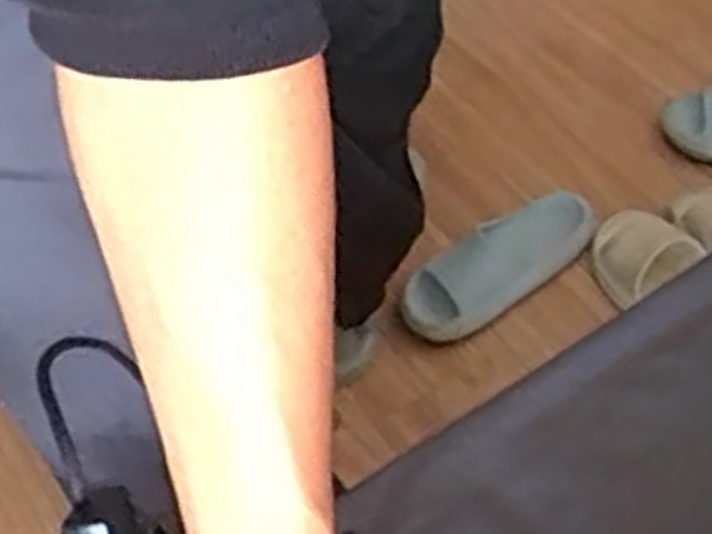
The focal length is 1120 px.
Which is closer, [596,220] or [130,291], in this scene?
[130,291]

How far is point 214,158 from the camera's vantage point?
1.134 ft

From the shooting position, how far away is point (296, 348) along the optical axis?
372 millimetres

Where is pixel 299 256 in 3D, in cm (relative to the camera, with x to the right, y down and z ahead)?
(-1.8, -0.4, 36.5)

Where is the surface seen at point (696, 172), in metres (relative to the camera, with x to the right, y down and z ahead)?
(0.434, -0.122, 1.388)

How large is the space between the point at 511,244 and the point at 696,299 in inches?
21.89

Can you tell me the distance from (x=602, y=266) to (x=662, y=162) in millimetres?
207

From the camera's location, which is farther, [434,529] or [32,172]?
[434,529]

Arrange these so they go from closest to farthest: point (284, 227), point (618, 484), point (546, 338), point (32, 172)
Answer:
1. point (284, 227)
2. point (32, 172)
3. point (618, 484)
4. point (546, 338)

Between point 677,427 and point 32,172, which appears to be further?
point 677,427

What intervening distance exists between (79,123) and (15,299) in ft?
0.96

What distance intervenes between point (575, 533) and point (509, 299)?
2.153 feet

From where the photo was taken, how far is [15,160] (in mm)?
578

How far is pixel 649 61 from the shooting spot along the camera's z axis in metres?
1.57

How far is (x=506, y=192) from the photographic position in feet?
4.64

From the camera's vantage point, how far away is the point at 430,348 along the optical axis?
4.130ft

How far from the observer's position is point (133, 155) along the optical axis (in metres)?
0.35

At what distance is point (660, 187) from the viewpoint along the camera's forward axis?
4.486 feet

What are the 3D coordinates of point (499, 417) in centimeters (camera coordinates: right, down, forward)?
(9.2, 9.7, 71.3)

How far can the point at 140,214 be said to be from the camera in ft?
1.18

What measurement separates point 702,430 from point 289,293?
39.1 cm

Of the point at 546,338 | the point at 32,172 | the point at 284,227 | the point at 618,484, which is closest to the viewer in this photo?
the point at 284,227

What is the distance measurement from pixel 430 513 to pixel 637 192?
807 millimetres
